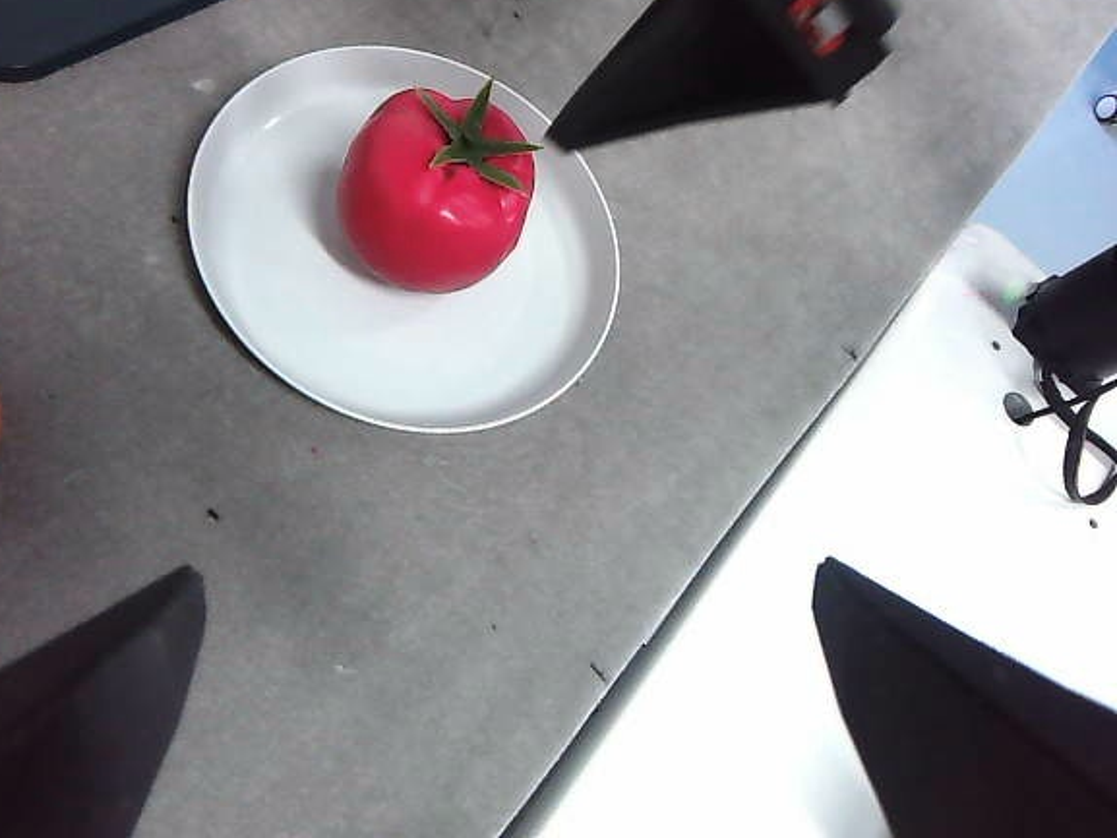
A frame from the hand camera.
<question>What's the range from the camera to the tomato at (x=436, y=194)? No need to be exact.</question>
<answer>33 cm.</answer>
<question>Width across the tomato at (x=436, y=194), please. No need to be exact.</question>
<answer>8 cm.</answer>
